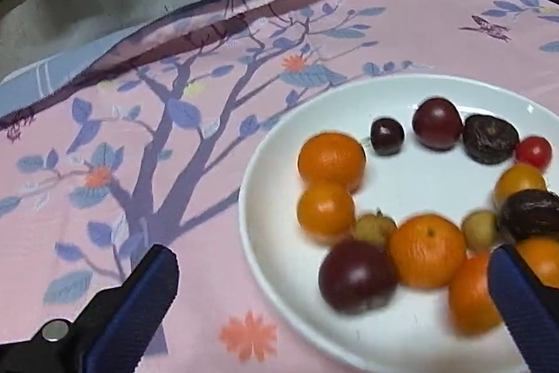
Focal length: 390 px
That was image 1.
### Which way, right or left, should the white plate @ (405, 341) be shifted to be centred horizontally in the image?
Left

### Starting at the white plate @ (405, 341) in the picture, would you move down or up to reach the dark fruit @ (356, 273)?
Up

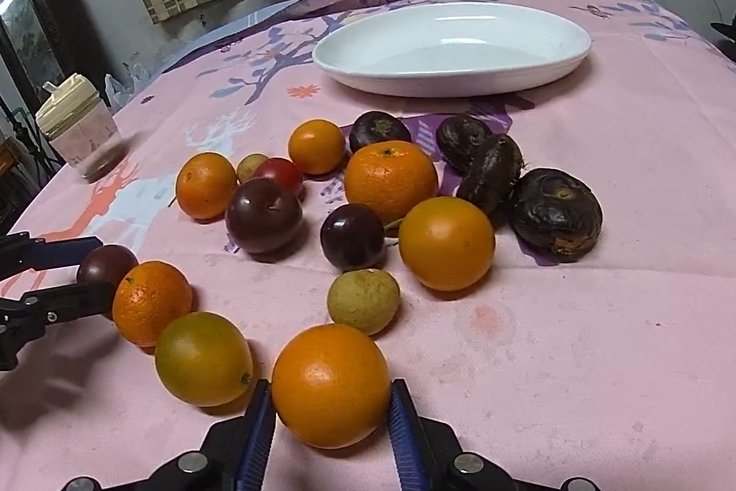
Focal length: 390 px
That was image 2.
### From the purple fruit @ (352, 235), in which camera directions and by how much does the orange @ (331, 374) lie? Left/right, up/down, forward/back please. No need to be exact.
9 mm left; 46 mm down; 52 mm back

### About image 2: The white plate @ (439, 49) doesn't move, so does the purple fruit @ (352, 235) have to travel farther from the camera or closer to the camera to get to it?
Farther

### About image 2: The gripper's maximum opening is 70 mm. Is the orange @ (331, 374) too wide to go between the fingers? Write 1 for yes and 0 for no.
0

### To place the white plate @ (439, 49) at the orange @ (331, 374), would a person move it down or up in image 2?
Down

